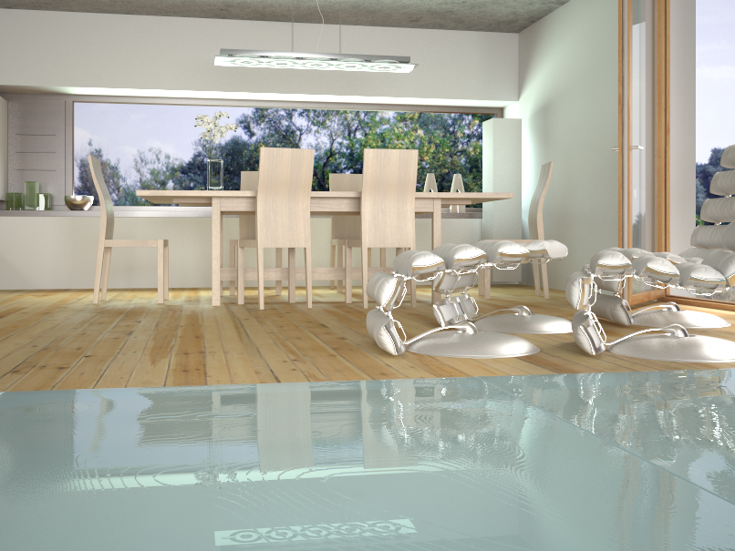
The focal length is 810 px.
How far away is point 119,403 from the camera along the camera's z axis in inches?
85.4

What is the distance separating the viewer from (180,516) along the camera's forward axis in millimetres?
1301

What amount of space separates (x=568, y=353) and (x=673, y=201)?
10.3 feet

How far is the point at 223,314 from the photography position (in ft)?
15.5

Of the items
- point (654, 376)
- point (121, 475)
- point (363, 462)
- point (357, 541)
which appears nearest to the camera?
point (357, 541)

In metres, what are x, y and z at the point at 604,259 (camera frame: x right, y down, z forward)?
(0.87, -0.06, 3.02)

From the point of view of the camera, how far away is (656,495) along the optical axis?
1.43 m

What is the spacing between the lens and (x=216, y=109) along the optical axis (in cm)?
768

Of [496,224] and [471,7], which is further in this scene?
[496,224]

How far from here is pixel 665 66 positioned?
574 cm

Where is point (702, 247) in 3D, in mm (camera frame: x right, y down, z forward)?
(1840, -158, 4503)

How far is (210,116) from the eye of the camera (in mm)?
7668

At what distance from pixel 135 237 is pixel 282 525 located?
625 cm

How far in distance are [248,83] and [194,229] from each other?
142cm

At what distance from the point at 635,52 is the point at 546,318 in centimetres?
214

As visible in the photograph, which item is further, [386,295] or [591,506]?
[386,295]

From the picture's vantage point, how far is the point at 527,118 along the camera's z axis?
25.1 feet

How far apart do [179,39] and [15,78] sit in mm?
1461

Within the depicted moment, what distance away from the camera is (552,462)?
64.5 inches

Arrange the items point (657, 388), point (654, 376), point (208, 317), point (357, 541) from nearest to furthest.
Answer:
point (357, 541), point (657, 388), point (654, 376), point (208, 317)

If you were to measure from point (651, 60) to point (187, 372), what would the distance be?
13.6 ft

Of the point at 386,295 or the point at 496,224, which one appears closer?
the point at 386,295

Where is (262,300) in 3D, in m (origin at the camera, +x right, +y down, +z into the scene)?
(-0.66, 0.15, 5.05)
